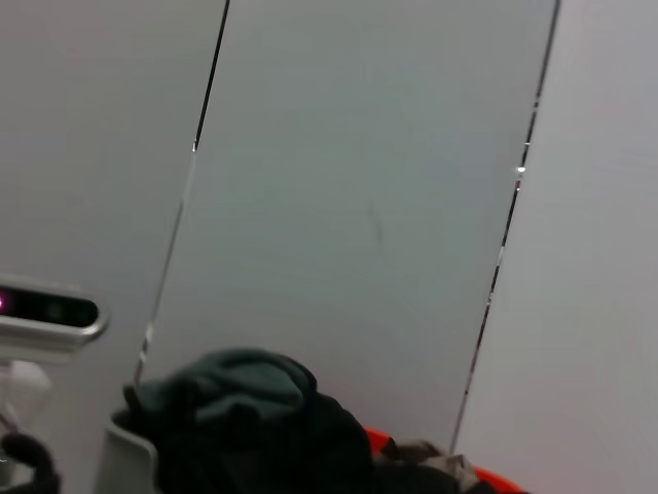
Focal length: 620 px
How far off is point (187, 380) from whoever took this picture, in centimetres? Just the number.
54.7
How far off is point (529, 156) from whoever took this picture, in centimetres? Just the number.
75.6
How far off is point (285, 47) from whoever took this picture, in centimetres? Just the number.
68.4
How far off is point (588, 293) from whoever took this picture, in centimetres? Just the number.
63.5
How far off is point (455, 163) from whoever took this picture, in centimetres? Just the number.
74.2
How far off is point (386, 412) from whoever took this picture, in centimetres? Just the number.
73.0
